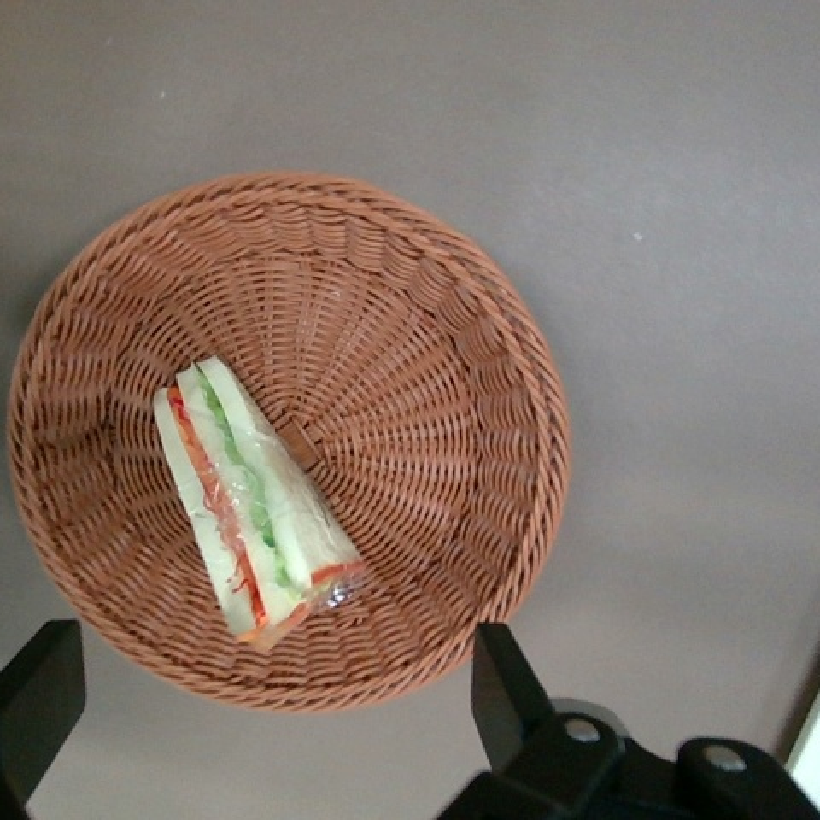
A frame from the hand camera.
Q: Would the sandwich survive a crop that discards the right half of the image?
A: Yes
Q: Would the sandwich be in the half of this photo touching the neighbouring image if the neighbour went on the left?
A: Yes
